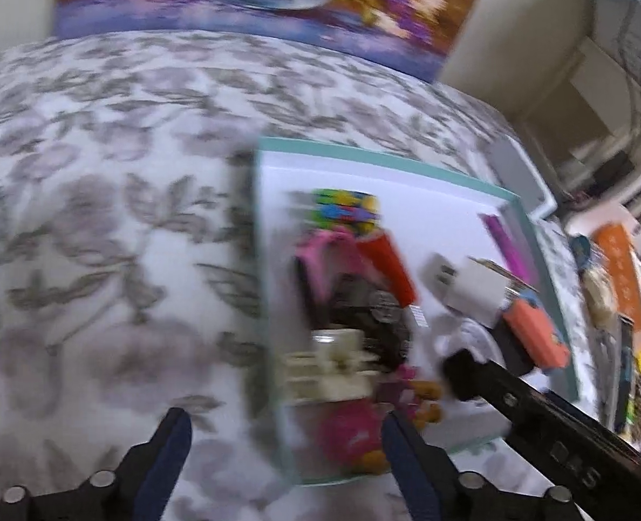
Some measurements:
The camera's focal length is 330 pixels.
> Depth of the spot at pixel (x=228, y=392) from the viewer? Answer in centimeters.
17.2 cm
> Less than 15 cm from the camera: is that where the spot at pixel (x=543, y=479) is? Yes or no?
no
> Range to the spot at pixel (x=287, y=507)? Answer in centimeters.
14.8 cm
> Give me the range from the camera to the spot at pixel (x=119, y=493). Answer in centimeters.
5.5 cm
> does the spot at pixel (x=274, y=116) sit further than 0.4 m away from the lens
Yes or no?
no
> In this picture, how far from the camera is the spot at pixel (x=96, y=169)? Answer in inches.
8.4 in
